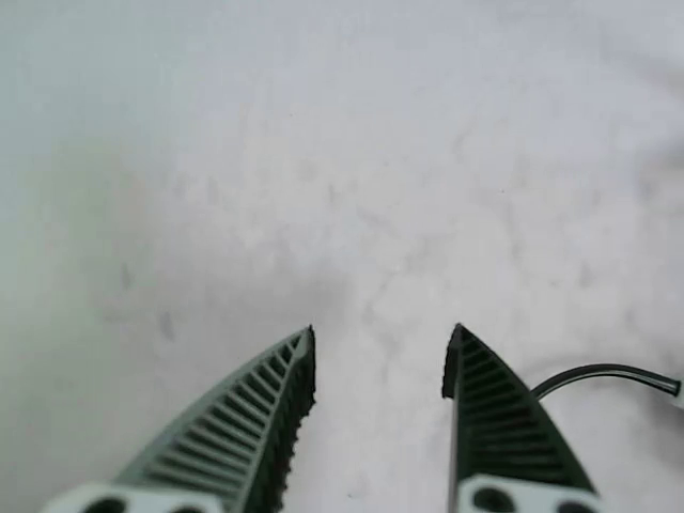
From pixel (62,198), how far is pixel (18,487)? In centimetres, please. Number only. 11.5
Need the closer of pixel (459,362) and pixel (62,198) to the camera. pixel (459,362)
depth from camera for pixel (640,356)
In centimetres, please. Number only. 17.4
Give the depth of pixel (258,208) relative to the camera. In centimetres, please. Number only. 20.1
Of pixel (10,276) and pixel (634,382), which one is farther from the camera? pixel (10,276)
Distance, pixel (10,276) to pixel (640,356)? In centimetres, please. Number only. 24.9
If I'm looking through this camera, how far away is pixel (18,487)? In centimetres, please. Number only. 17.7
